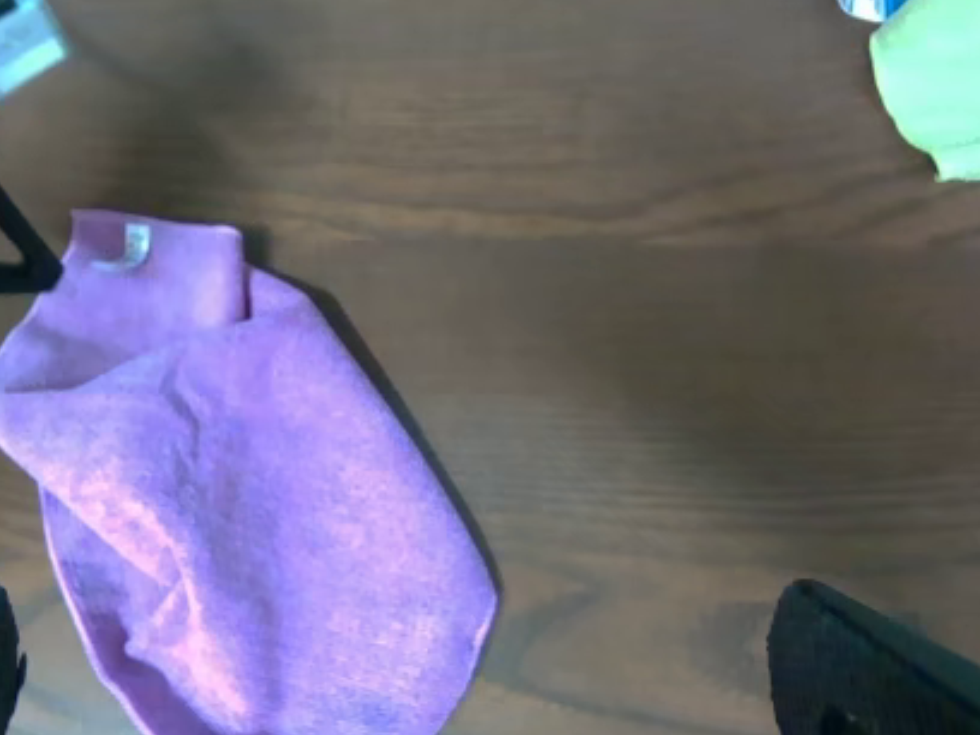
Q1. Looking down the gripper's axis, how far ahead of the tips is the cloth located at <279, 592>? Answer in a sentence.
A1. Only counting the approach direction, the cloth located at <279, 592> is forward of the fingertip plane by 19.7 cm.

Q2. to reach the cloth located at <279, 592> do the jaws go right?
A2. No

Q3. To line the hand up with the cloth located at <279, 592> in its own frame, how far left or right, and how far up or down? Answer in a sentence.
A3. To line the gripper up with the cloth located at <279, 592> in its own frame, it should move 4.6 cm left and 16.3 cm down.

